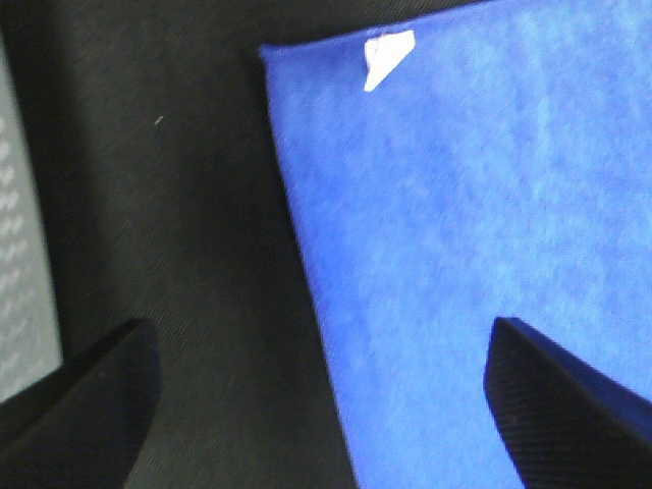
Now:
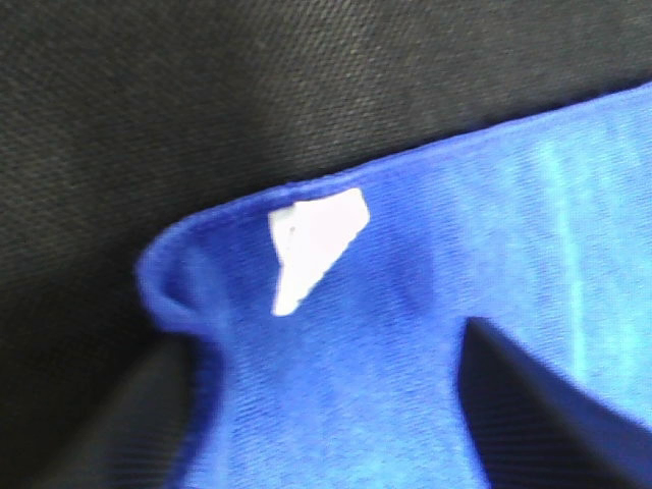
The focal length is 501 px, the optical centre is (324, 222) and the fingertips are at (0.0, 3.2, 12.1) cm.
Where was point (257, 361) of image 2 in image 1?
[352, 115]
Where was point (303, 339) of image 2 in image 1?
[376, 109]
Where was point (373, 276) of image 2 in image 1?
[416, 80]
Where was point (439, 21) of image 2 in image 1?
out of view
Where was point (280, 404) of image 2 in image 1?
[363, 139]
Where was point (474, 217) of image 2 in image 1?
[477, 53]
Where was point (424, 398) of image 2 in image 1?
[442, 151]
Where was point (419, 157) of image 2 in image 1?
[447, 15]
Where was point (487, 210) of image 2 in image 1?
[486, 50]
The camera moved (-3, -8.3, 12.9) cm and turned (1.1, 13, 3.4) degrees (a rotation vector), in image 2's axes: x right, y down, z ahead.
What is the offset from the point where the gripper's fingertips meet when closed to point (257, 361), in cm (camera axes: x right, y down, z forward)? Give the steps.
Same point in image 1: (352, 115)
Lens distortion: small
Without the rotation = (352, 115) rotated by (-1.1, -13, -3.4) degrees = (231, 125)
Parallax in y = 125 - 361 = -236 px
Pixels from centre = 125 - 222 = -97 px
Depth = (focal length * move down - pixels from centre * move ahead) / parallax = (501 * (-8.3) - (-97) * 12.9) / (-236) = (-4158.3 - (-1251.3)) / (-236) = -2907 / (-236) = 12.3 cm
Right of the camera = (x - centre x) * depth / focal length = (257 - 324) * 12.3 / 501 = -1.6 cm
Down from the camera = (y - centre y) * depth / focal length = (361 - 222) * 12.3 / 501 = 3.4 cm
From the fingertips = (right, down, depth) - fingertips = (-1.6, 3.4, 12.3) - (0.0, 3.2, 12.1) = (-1.6, 0.2, 0.2) cm
If I closed now, would that point be between the fingertips? yes
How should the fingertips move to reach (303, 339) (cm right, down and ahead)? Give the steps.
Same point in image 1: (376, 109)
Lens distortion: small
Without the rotation = (376, 109) rotated by (-1.1, -13, -3.4) degrees = (255, 119)
Parallax in y = 119 - 339 = -220 px
Pixels from centre = 119 - 222 = -103 px
Depth = (focal length * move down - pixels from centre * move ahead) / parallax = (501 * (-8.3) - (-103) * 12.9) / (-220) = (-4158.3 - (-1328.7)) / (-220) = -2829.6 / (-220) = 12.9 cm
Right of the camera = (x - centre x) * depth / focal length = (303 - 324) * 12.9 / 501 = -0.5 cm
Down from the camera = (y - centre y) * depth / focal length = (339 - 222) * 12.9 / 501 = 3.0 cm
From the fingertips = (right, down, depth) - fingertips = (-0.5, 3.0, 12.9) - (0.0, 3.2, 12.1) = (-0.5, -0.2, 0.8) cm
If I closed now, would that point be between the fingertips? maybe
